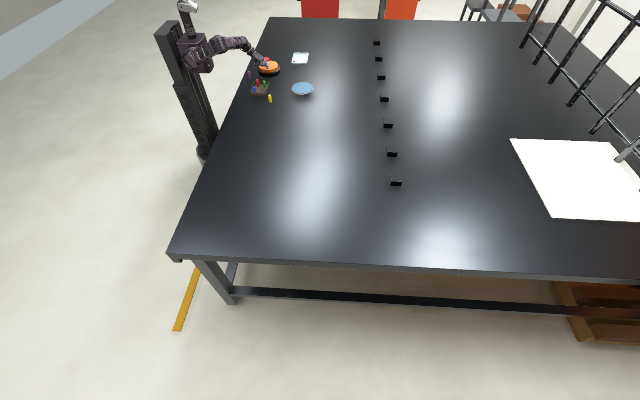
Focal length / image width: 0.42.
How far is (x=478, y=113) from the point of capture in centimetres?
194.2

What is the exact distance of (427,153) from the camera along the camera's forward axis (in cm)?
169.8

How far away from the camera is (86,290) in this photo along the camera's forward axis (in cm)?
208.2

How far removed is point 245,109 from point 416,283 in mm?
1779

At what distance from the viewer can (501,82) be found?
2.187m

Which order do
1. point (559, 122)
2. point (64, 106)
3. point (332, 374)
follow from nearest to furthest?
point (332, 374), point (559, 122), point (64, 106)

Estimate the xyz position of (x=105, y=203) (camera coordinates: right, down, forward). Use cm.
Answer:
(-196.6, 3.2, 257.9)

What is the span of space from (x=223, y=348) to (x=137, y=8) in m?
6.716

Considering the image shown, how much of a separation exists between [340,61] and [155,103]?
8.300 ft

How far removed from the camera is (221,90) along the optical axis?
3.732 m

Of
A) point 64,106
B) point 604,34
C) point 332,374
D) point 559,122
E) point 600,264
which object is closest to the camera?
point 600,264

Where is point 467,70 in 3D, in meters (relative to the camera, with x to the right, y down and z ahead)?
(1.207, -1.059, 2.302)

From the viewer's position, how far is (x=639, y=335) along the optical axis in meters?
1.681

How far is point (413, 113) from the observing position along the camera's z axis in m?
1.945

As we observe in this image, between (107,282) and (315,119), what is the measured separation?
6.456 ft

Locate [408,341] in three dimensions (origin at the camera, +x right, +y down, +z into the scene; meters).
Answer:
(0.587, 0.938, 1.865)

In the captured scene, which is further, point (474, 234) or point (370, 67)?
point (370, 67)

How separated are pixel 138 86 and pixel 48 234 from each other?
2.316 m

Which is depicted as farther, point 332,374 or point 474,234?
point 332,374

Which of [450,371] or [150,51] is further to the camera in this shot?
[150,51]

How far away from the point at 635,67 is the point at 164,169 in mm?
5532

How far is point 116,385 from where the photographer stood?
5.641ft

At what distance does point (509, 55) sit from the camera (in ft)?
8.065
